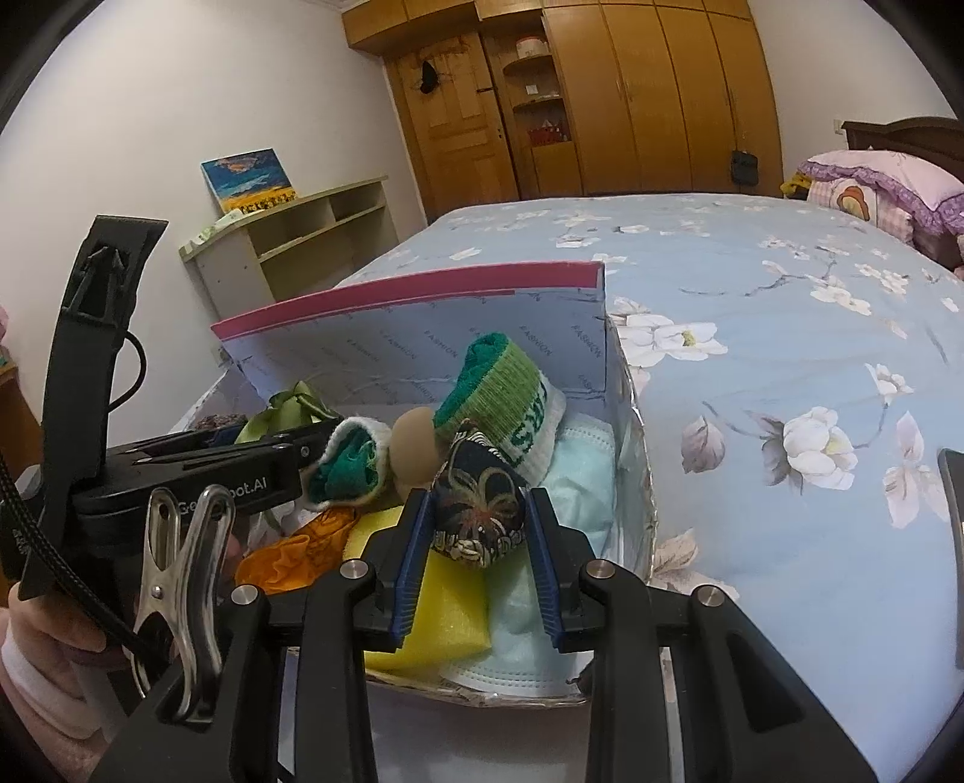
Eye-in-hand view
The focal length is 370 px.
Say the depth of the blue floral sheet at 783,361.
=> 0.207 m
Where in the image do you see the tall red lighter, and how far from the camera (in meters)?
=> not in frame
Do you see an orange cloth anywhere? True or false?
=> true
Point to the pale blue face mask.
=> 578,482
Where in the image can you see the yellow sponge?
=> 446,602
